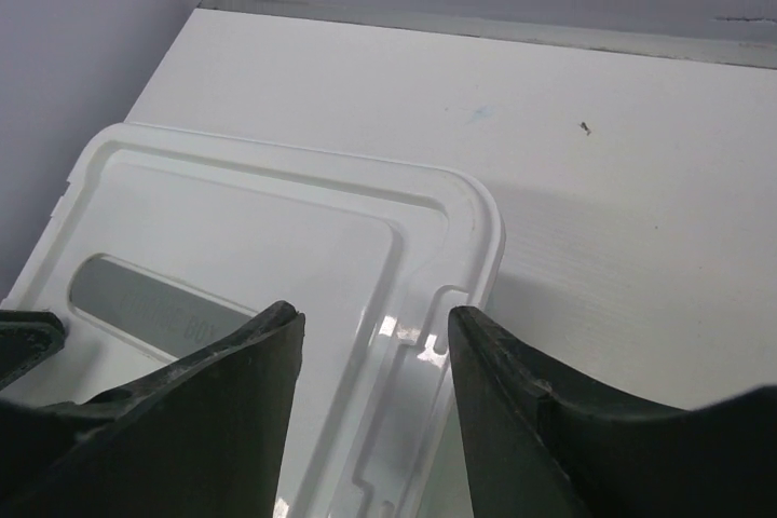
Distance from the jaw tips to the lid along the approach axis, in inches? Measured along the approach axis, the fingertips are short of the lid by 3.5 inches.
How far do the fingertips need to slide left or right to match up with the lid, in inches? To be in line with the lid, the fingertips should slide 3.5 inches left.
